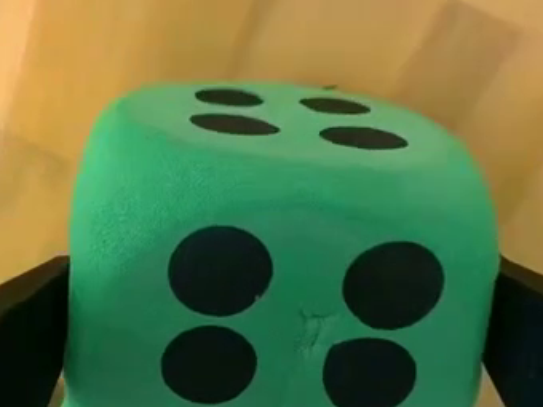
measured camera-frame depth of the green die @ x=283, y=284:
3.1 inches.
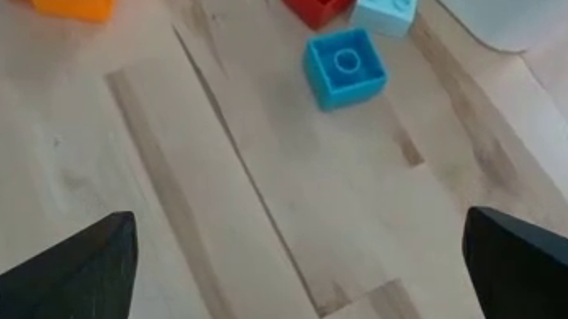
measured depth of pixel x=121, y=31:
11.0 inches.
